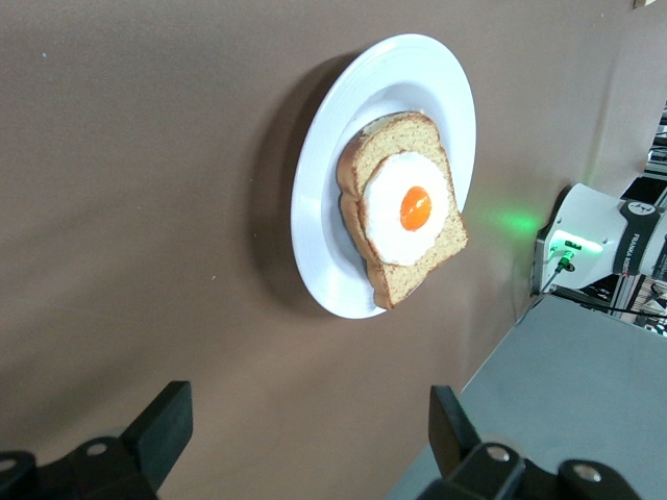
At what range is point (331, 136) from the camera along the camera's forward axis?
0.822ft

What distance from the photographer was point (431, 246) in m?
0.351

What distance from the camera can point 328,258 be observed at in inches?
11.53

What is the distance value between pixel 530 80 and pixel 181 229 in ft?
1.517

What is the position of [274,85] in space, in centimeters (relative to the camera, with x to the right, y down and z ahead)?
(-3.8, -10.4, 24.8)

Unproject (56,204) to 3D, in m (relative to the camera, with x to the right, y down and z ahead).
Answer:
(-0.131, -0.023, 0.188)

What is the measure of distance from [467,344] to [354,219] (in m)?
0.421

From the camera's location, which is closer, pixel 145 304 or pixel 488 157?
pixel 145 304

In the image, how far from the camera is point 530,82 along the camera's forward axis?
493 mm

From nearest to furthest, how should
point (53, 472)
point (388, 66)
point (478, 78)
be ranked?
point (53, 472) < point (388, 66) < point (478, 78)

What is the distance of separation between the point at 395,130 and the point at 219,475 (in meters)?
0.310

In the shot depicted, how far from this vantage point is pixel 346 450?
470 mm

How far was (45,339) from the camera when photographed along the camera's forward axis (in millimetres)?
203

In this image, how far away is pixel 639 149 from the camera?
1.083m

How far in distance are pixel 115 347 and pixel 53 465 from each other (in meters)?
0.135

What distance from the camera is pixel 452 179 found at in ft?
1.162

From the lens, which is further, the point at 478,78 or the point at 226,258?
the point at 478,78
